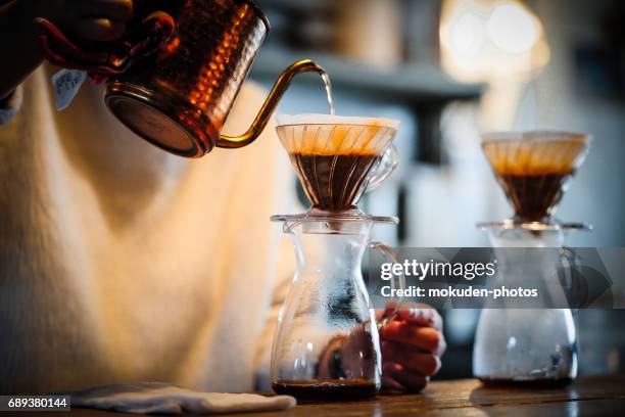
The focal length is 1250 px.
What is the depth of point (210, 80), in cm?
115.6
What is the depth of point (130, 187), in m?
1.589
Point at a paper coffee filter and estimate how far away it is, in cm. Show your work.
Location: (335, 134)
Opposite edges: (278, 133), (394, 136)
Size in pixels = sqrt((394 - 278)^2 + (136 - 133)^2) = 116 px
Real size ≈ 11.0 cm
Depth = focal length * real size / size in pixels = 1250 * 11.0 / 116 = 118.5 cm
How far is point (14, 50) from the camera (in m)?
1.191
